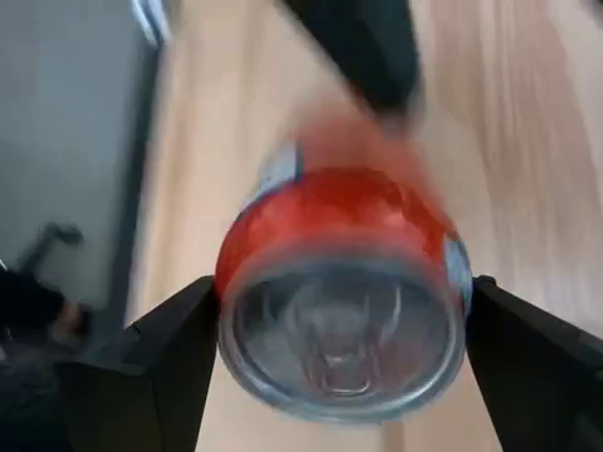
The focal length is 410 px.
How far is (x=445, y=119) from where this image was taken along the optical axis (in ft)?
0.675

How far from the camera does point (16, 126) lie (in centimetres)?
140.7

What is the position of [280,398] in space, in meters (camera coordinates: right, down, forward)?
(-0.005, 0.042, 0.099)

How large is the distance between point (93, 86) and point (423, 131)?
1460 mm

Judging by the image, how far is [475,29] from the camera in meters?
0.215

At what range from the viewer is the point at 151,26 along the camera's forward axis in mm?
264

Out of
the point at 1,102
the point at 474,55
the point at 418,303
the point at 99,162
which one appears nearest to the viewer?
the point at 418,303

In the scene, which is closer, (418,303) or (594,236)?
(418,303)

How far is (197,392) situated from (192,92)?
0.205 metres

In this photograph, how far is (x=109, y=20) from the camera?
4.801 ft

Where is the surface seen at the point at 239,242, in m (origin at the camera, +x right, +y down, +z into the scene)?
(-0.015, 0.004, 0.098)

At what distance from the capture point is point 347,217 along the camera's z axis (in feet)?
0.300

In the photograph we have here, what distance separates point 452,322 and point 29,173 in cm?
154.0

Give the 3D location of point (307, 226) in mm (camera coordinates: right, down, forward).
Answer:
(1, 0, 91)

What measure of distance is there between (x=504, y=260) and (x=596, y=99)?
0.090 meters

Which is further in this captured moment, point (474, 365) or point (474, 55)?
point (474, 55)

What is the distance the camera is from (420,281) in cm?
8.9

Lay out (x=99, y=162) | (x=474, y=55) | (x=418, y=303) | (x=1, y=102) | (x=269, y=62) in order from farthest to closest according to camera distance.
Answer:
(x=1, y=102), (x=99, y=162), (x=269, y=62), (x=474, y=55), (x=418, y=303)

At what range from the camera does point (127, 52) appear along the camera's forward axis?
1387mm

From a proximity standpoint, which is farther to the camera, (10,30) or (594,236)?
(10,30)

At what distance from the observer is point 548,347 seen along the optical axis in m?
0.071

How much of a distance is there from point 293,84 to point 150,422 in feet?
0.674

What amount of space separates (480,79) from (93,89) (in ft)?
4.778
